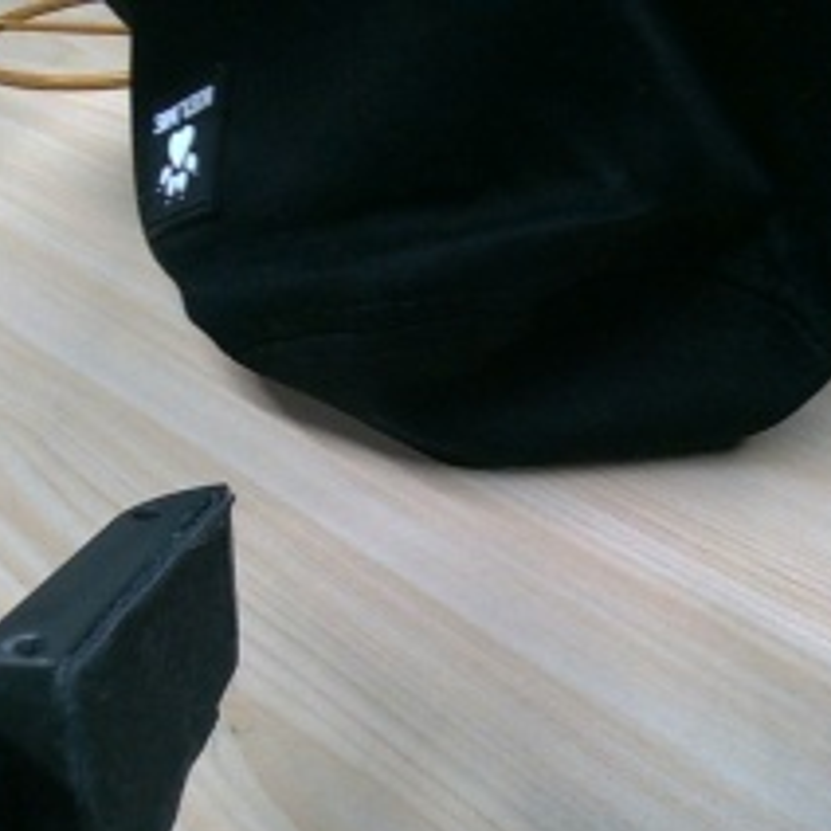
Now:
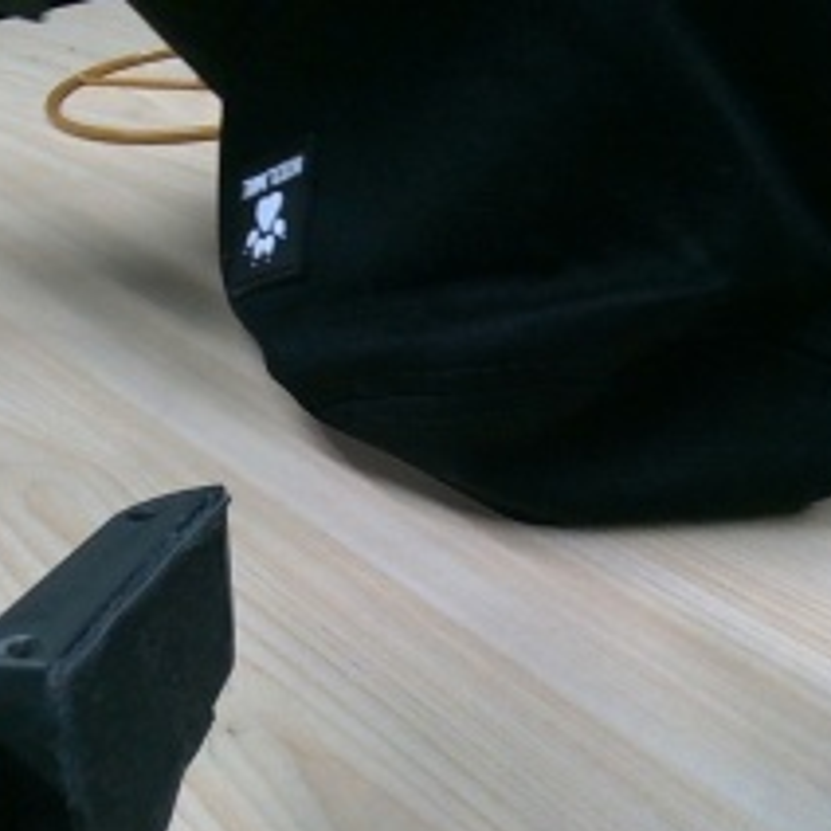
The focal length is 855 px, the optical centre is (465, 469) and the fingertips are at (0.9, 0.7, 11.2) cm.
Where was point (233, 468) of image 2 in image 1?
[157, 419]
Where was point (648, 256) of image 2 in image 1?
[566, 182]
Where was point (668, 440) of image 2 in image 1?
[597, 378]
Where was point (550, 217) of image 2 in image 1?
[465, 144]
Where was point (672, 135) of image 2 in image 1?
[587, 55]
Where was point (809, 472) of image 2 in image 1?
[739, 408]
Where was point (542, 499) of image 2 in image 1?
[470, 440]
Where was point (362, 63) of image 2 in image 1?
out of view
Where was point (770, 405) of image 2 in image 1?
[697, 339]
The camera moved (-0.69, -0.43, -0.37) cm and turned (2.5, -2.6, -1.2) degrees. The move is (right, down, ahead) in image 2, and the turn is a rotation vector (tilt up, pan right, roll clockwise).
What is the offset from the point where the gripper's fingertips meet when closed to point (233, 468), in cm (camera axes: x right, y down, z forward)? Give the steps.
Match in image 1: (157, 419)
Lens distortion: small
Corrected for the turn = (157, 419) rotated by (-2.5, 2.6, 1.2) degrees = (201, 451)
Parallax in x = 201 - 233 = -32 px
Pixels from centre = 201 - 465 = -264 px
Depth = (focal length · move right - pixels from centre · move ahead) / parallax = (855 · (-0.69) - (-264) · (-0.37)) / (-32) = (-589.95 - 97.68) / (-32) = -687.63 / (-32) = 21.5 cm
Right of the camera = (x - centre x) · depth / focal length = (233 - 465) · 21.5 / 855 = -5.8 cm
Down from the camera = (y - centre y) · depth / focal length = (468 - 469) · 21.5 / 855 = 0.0 cm
Offset = (right, down, depth) - fingertips = (-5.8, 0.0, 21.5) - (0.9, 0.7, 11.2) = (-6.7, -0.7, 10.3) cm
Would closing now pinch that exact spot? no
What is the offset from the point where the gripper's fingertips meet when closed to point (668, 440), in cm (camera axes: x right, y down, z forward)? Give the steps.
Match in image 1: (597, 378)
Lens distortion: small
Corrected for the turn = (597, 378) rotated by (-2.5, 2.6, 1.2) degrees = (638, 418)
Parallax in x = 638 - 668 = -30 px
Pixels from centre = 638 - 465 = 173 px
Depth = (focal length · move right - pixels from centre · move ahead) / parallax = (855 · (-0.69) - 173 · (-0.37)) / (-30) = (-589.95 - (-64.01)) / (-30) = -525.94 / (-30) = 17.5 cm
Right of the camera = (x - centre x) · depth / focal length = (668 - 465) · 17.5 / 855 = 4.2 cm
Down from the camera = (y - centre y) · depth / focal length = (440 - 469) · 17.5 / 855 = -0.6 cm
Offset = (right, down, depth) - fingertips = (4.2, -0.6, 17.5) - (0.9, 0.7, 11.2) = (3.3, -1.3, 6.3) cm
Would closing now pinch that exact spot? no
